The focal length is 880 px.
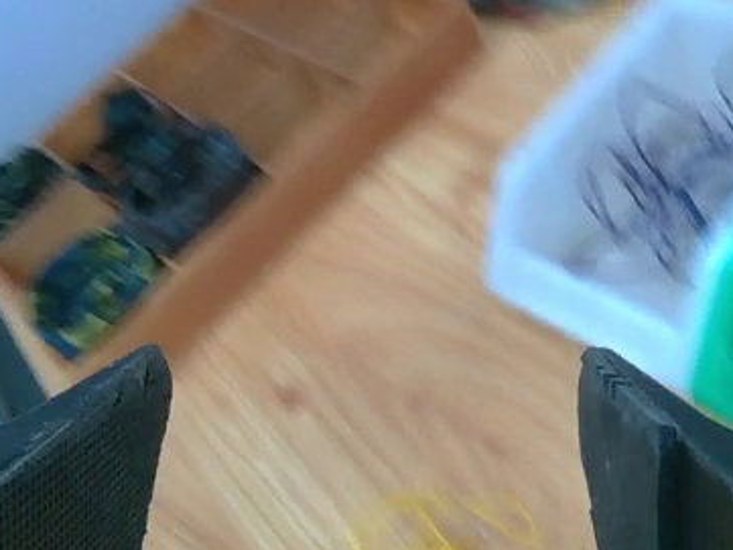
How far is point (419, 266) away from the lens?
51.5 cm

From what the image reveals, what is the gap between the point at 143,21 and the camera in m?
0.76

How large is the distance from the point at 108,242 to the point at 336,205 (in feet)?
0.48

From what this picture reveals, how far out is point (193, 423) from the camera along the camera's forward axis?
1.707ft

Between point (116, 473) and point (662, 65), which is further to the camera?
point (662, 65)

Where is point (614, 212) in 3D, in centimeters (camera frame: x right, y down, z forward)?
(13.1, -3.3, 45.5)

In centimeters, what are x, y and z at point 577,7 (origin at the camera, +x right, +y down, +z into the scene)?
(14.4, -18.2, 58.1)

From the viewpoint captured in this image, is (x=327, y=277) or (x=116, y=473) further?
(x=327, y=277)

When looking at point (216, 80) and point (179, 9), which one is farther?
point (179, 9)

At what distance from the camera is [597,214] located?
0.45m

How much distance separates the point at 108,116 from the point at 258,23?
137mm

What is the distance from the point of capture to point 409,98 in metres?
0.58

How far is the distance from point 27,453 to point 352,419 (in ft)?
1.24

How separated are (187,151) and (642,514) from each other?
1.666 ft

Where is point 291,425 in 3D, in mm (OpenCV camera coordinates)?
(-41, 82, 486)

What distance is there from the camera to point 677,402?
114 millimetres

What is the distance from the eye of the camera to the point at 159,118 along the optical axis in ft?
2.00

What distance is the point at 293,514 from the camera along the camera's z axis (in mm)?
452

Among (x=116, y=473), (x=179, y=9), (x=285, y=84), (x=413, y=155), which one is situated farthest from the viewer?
(x=179, y=9)

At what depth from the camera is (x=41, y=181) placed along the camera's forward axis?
650mm

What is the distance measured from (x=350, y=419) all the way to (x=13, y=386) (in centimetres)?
28.9

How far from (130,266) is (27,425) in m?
0.46

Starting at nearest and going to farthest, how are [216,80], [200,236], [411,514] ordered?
[411,514] < [200,236] < [216,80]
